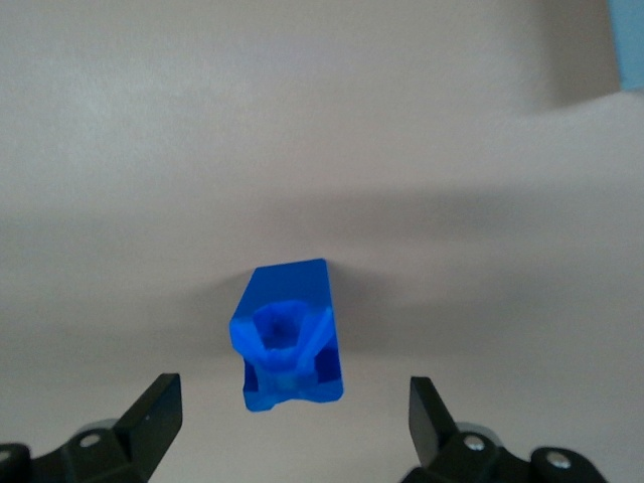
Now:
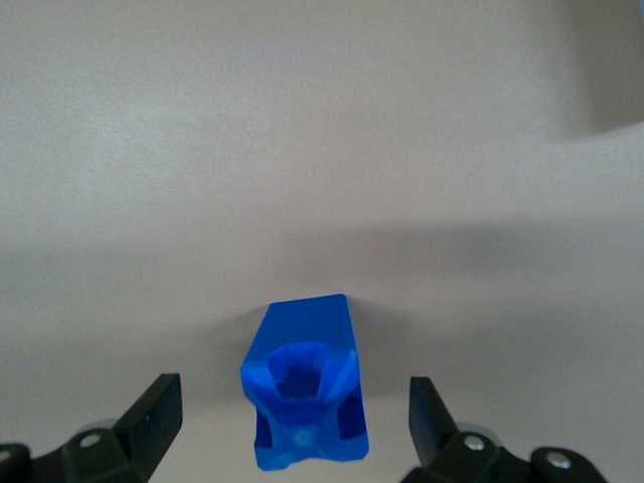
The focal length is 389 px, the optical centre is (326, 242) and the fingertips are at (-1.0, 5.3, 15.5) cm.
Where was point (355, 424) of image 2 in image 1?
[331, 370]
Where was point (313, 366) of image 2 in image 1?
[294, 321]
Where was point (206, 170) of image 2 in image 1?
[192, 142]
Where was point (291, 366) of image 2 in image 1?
[274, 322]
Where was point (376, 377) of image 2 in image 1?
[354, 333]
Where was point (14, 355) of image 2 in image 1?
[15, 318]
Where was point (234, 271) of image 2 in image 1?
[221, 238]
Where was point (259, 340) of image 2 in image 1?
[245, 300]
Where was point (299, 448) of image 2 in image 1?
[282, 390]
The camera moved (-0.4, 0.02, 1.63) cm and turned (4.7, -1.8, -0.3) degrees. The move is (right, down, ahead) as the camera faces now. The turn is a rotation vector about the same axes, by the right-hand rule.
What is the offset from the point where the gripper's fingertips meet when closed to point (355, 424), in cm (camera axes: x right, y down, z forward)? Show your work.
In image 1: (331, 370)
Lens distortion: small
Without the rotation = (331, 370) rotated by (-4.7, 1.8, 0.3) degrees = (343, 407)
Disparity in y = 407 - 424 = -17 px
Pixels from centre = 407 - 242 = 165 px
Depth = (focal length · move down - pixels from centre · move ahead) / disparity = (389 · 0.02 - 165 · 1.63) / (-17) = (7.78 - 268.95) / (-17) = -261.17 / (-17) = 15.4 cm
Right of the camera = (x - centre x) · depth / focal length = (355 - 326) · 15.4 / 389 = 1.1 cm
Down from the camera = (y - centre y) · depth / focal length = (424 - 242) · 15.4 / 389 = 7.2 cm
From the fingertips = (right, down, depth) - fingertips = (1.1, 7.2, 15.4) - (-1.0, 5.3, 15.5) = (2.1, 1.9, -0.1) cm
Between the fingers? no
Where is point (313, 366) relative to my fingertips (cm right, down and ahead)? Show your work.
In image 1: (294, 321)
Lens distortion: small
Without the rotation = (294, 321) rotated by (-4.7, 1.8, 0.3) degrees = (305, 355)
Disparity in y = 355 - 366 = -11 px
Pixels from centre = 355 - 242 = 113 px
Depth = (focal length · move down - pixels from centre · move ahead) / disparity = (389 · 0.02 - 113 · 1.63) / (-11) = (7.78 - 184.19) / (-11) = -176.41 / (-11) = 16.0 cm
Right of the camera = (x - centre x) · depth / focal length = (313 - 326) · 16.0 / 389 = -0.5 cm
Down from the camera = (y - centre y) · depth / focal length = (366 - 242) · 16.0 / 389 = 5.1 cm
From the fingertips = (right, down, depth) - fingertips = (-0.5, 5.1, 16.0) - (-1.0, 5.3, 15.5) = (0.5, -0.2, 0.5) cm
Between the fingers? maybe
